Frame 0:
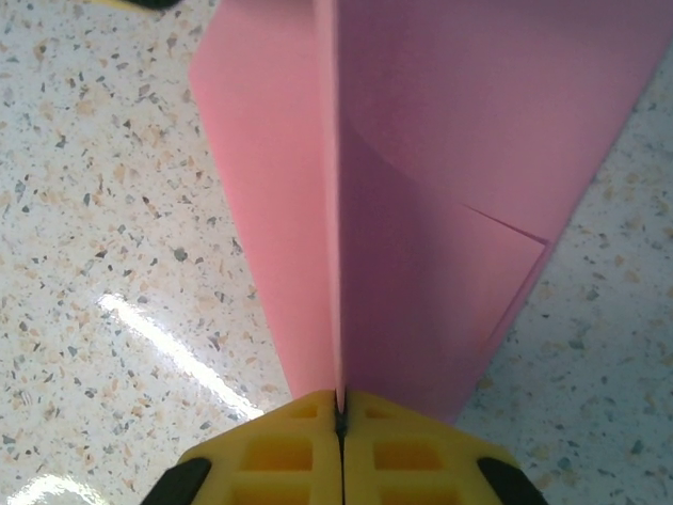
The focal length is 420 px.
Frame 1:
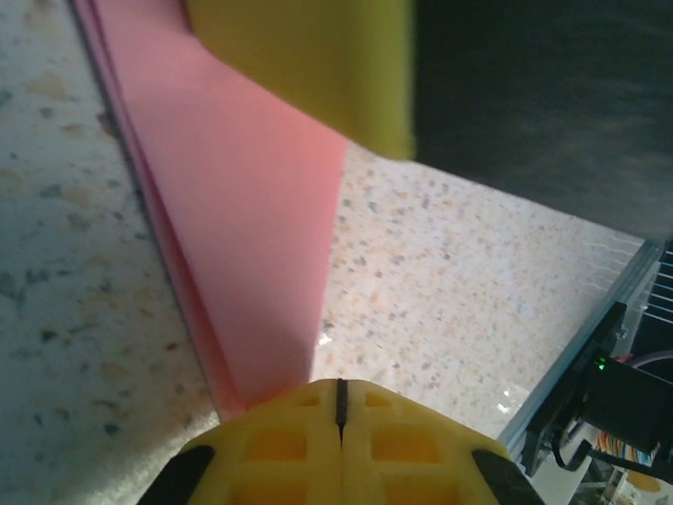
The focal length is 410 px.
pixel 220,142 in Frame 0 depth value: 10.6 centimetres.
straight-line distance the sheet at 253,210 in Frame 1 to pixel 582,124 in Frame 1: 5.6 centimetres.
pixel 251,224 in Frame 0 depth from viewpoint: 10.6 centimetres.
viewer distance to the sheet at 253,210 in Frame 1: 7.9 centimetres.
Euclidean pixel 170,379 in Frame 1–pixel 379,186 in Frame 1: 6.5 centimetres.
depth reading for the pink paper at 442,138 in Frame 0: 9.7 centimetres.
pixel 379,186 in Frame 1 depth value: 10.4 centimetres.
